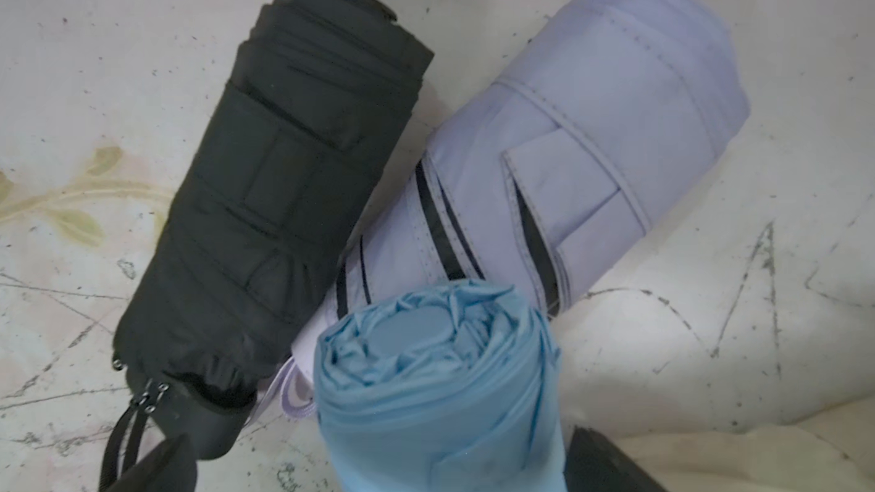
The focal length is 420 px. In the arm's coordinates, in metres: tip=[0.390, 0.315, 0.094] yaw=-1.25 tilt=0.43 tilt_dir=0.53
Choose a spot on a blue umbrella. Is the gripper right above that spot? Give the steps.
Blue umbrella: at (442, 436)
Spot straight below the gripper: (378, 458)
Error right in the image ≈ 0.014 m
Error up in the image ≈ 0.009 m
Image right, in the arm's axes = (cos(yaw), sin(yaw)) = (cos(-1.25), sin(-1.25)) = (0.315, -0.949)
Image up, in the arm's axes = (-sin(yaw), cos(yaw)) = (0.949, 0.315)
Move = error right × image right + error up × image up = 0.014 × (0.315, -0.949) + 0.009 × (0.949, 0.315) = (0.013, -0.010) m
Target = tip + move = (0.390, 0.315) + (0.013, -0.010) = (0.403, 0.305) m
Distance to move = √(0.013² + (-0.010)²) = 0.016 m
Lined up (within 0.02 m)? 0.016 < 0.02, so yes
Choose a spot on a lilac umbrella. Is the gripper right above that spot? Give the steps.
Lilac umbrella: at (591, 115)
Spot straight below the gripper: (378, 458)
Error right in the image ≈ 0.056 m
Error up in the image ≈ 0.077 m
Image right, in the arm's axes = (cos(yaw), sin(yaw)) = (cos(-1.25), sin(-1.25)) = (0.315, -0.949)
Image up, in the arm's axes = (-sin(yaw), cos(yaw)) = (0.949, 0.315)
Move = error right × image right + error up × image up = 0.056 × (0.315, -0.949) + 0.077 × (0.949, 0.315) = (0.091, -0.029) m
Target = tip + move = (0.390, 0.315) + (0.091, -0.029) = (0.481, 0.286) m
Distance to move = √(0.091² + (-0.029)²) = 0.096 m
Lined up (within 0.02 m)? 0.096 ≥ 0.02, so no
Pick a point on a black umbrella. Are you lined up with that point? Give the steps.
Black umbrella: at (277, 192)
Spot straight below the gripper: (378, 458)
Error right in the image ≈ -0.034 m
Error up in the image ≈ 0.058 m
Image right, in the arm's axes = (cos(yaw), sin(yaw)) = (cos(-1.25), sin(-1.25)) = (0.315, -0.949)
Image up, in the arm's axes = (-sin(yaw), cos(yaw)) = (0.949, 0.315)
Move = error right × image right + error up × image up = -0.034 × (0.315, -0.949) + 0.058 × (0.949, 0.315) = (0.044, 0.051) m
Target = tip + move = (0.390, 0.315) + (0.044, 0.051) = (0.434, 0.366) m
Distance to move = √(0.044² + 0.051²) = 0.067 m
Lined up (within 0.02 m)? 0.067 ≥ 0.02, so no
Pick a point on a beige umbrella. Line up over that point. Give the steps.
Beige umbrella: at (739, 475)
Spot straight below the gripper: (378, 458)
Error right in the image ≈ 0.103 m
Error up in the image ≈ -0.020 m
Image right, in the arm's axes = (cos(yaw), sin(yaw)) = (cos(-1.25), sin(-1.25)) = (0.315, -0.949)
Image up, in the arm's axes = (-sin(yaw), cos(yaw)) = (0.949, 0.315)
Move = error right × image right + error up × image up = 0.103 × (0.315, -0.949) + (-0.020) × (0.949, 0.315) = (0.013, -0.104) m
Target = tip + move = (0.390, 0.315) + (0.013, -0.104) = (0.403, 0.211) m
Distance to move = √(0.013² + (-0.104)²) = 0.105 m
Already lined up (within 0.02 m)? 0.105 ≥ 0.02, so no
